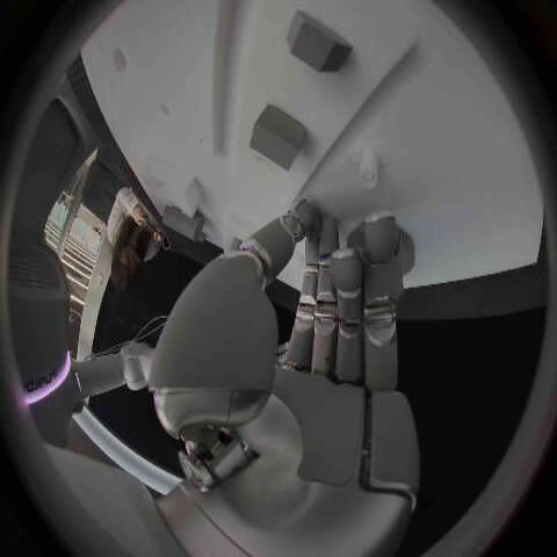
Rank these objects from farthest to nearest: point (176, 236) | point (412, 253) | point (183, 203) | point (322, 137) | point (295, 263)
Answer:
point (176, 236), point (295, 263), point (183, 203), point (412, 253), point (322, 137)

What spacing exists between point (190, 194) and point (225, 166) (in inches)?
2.36

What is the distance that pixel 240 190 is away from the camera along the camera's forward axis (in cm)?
13.5

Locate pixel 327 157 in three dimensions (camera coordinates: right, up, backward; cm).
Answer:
(2.8, 5.9, -8.2)

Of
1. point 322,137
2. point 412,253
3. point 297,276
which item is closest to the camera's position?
point 322,137

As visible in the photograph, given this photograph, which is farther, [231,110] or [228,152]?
[228,152]

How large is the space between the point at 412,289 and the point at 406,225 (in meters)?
0.127

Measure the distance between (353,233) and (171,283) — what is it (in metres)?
0.630

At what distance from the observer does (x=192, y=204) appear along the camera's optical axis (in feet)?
0.527

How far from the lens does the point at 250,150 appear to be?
0.087 metres

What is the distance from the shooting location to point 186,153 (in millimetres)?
110

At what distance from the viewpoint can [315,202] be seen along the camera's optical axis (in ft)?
0.394

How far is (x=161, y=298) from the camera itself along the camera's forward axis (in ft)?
1.608

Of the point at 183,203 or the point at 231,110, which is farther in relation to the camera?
the point at 183,203

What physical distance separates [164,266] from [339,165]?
2.265 feet

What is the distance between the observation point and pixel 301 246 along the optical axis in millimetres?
190

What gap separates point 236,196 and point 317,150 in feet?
0.317

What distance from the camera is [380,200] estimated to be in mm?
90

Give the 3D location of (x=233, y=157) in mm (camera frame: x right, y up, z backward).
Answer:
(-36, 75, -104)

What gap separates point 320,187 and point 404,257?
8.1cm

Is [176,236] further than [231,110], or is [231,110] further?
[176,236]

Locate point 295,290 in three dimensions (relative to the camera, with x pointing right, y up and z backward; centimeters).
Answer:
(3.8, -2.3, -40.5)

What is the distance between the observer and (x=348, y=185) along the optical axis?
0.303 ft
